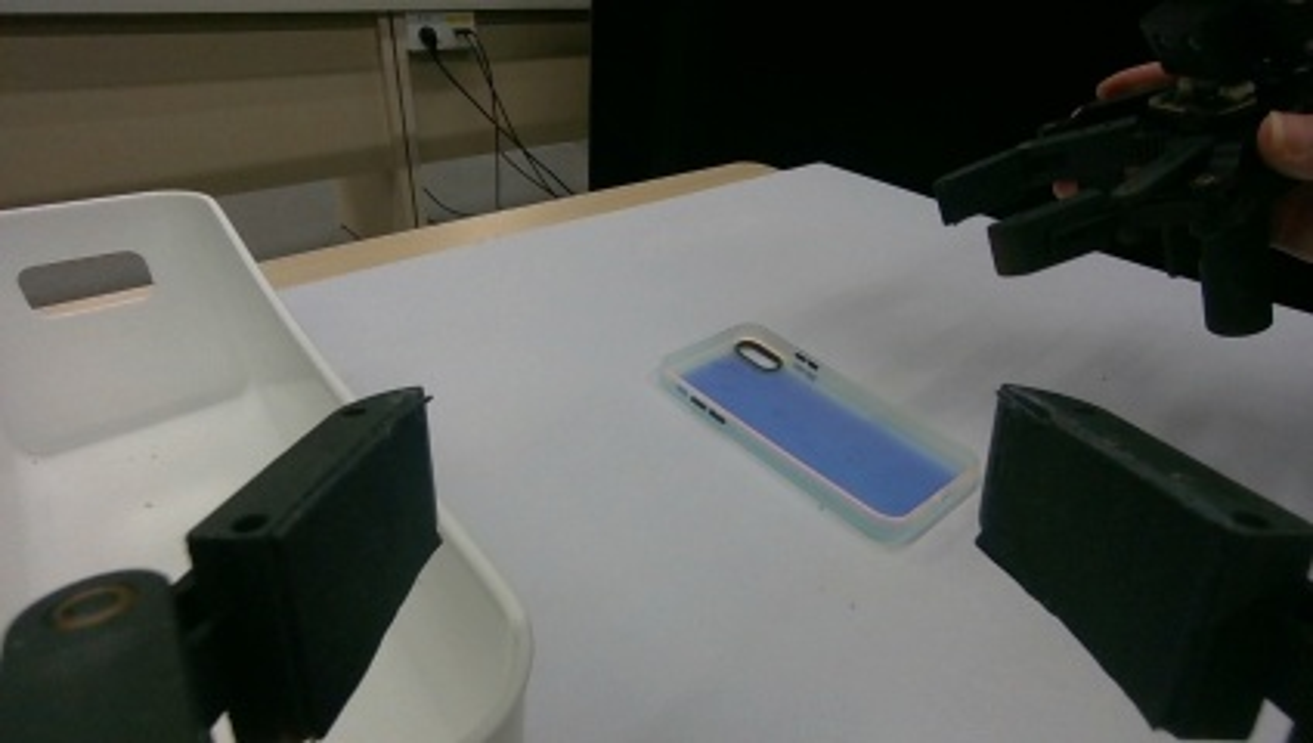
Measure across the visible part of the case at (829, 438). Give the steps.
True size ≈ 15.6 cm
Endpoints: (684, 350), (946, 510)
Size in the image = √((946 − 684)² + (510 − 350)²) = 307 px
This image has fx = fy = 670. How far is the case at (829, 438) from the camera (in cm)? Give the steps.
Distance from the camera = focal length × true size ÷ size in the image = 670 × 15.6 ÷ 307 = 34.0 cm
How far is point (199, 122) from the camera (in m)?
1.371
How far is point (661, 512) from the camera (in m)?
0.271
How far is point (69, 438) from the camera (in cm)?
27.7
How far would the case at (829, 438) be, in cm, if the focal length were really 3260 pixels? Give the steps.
Distance from the camera = focal length × true size ÷ size in the image = 3260 × 15.6 ÷ 307 = 165.7 cm
